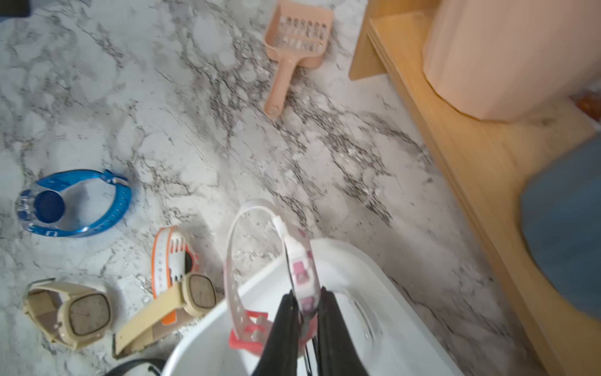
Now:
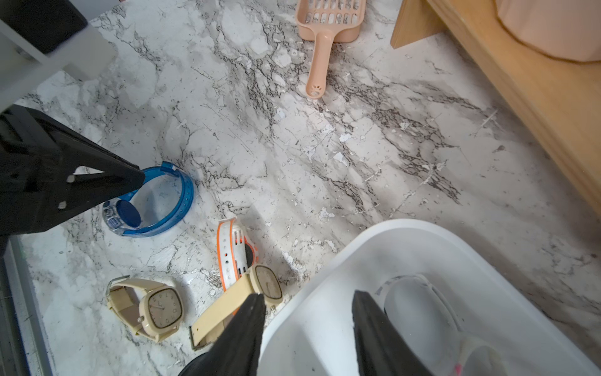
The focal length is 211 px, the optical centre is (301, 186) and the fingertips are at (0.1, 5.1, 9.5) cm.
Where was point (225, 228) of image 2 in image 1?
[164, 235]
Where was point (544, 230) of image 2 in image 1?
[455, 255]
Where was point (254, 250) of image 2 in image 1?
[194, 259]
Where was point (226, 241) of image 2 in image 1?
[162, 248]
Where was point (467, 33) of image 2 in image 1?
[400, 81]
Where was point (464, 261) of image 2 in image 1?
[376, 284]
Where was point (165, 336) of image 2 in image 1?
[85, 344]
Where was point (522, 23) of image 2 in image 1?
[437, 81]
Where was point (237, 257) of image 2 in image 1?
[173, 265]
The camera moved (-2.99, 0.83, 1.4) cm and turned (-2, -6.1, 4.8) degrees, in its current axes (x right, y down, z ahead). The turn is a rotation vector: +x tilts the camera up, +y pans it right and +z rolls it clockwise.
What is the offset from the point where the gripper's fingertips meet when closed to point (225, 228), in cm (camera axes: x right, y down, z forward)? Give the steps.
Match in image 1: (164, 235)
Lens distortion: small
Corrected for the turn = (164, 235) rotated by (2, 6.1, -4.8) degrees = (199, 234)
Shift in x = 199 − 225 = -26 px
Pixels from centre = 199 − 301 = -102 px
Depth = (focal length × move right − pixels from centre × move ahead) / shift = (211 × (-2.99) − (-102) × 1.4) / (-26) = (-630.89 − (-142.8)) / (-26) = -488.09 / (-26) = 18.8 cm
Right of the camera ≈ -6.8 cm
Down from the camera ≈ 3.5 cm
Offset = (right, down, depth) − fingertips = (-6.8, 3.5, 18.8) − (0.1, 5.1, 9.5) = (-6.9, -1.6, 9.3) cm
Would the fingertips close on that exact spot? no
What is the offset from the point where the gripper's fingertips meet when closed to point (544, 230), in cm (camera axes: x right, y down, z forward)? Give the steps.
Match in image 1: (455, 255)
Lens distortion: small
Corrected for the turn = (455, 255) rotated by (2, 6.1, -4.8) degrees = (496, 238)
Shift in x = 496 − 544 = -48 px
Pixels from centre = 496 − 301 = 195 px
Depth = (focal length × move right − pixels from centre × move ahead) / shift = (211 × (-2.99) − 195 × 1.4) / (-48) = (-630.89 − 273) / (-48) = -903.89 / (-48) = 18.8 cm
Right of the camera ≈ 21.8 cm
Down from the camera ≈ 3.7 cm
Offset = (right, down, depth) − fingertips = (21.8, 3.7, 18.8) − (0.1, 5.1, 9.5) = (21.7, -1.4, 9.3) cm
Would the fingertips close on that exact spot? no
